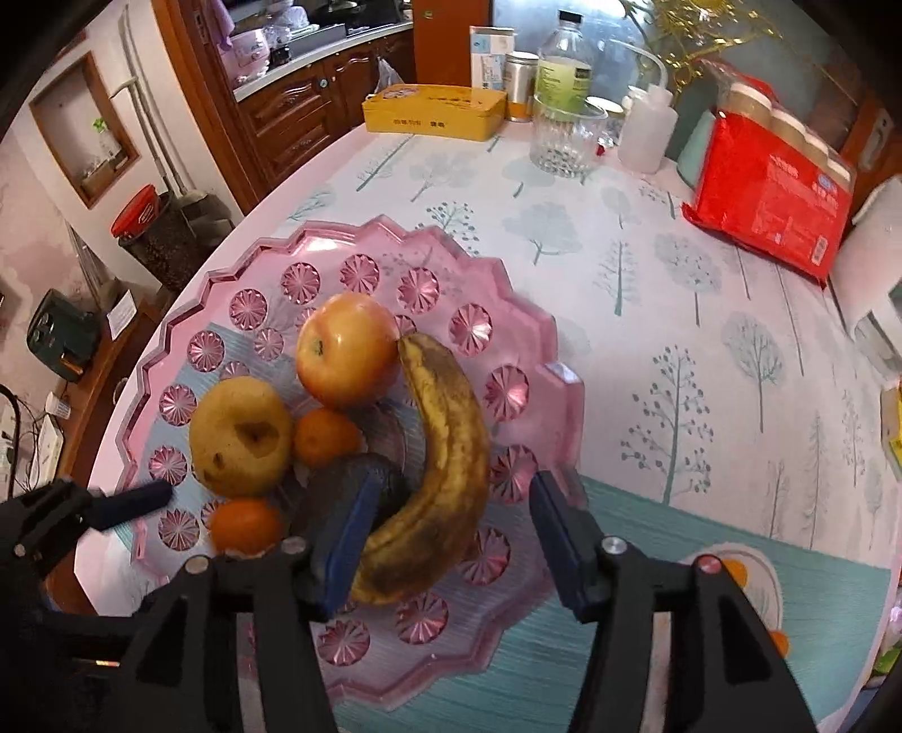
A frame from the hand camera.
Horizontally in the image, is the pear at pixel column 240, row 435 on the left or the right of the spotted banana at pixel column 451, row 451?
left
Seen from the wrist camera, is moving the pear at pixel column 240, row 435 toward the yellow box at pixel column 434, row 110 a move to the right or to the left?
right
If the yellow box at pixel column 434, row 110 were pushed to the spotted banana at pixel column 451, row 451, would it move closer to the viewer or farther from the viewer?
closer
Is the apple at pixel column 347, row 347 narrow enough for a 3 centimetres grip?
no
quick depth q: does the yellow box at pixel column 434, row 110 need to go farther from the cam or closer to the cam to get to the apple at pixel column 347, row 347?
closer
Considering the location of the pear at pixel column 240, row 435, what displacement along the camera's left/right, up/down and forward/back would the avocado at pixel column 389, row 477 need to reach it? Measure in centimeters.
8.3 to the left, 1.7 up and 0.0 back
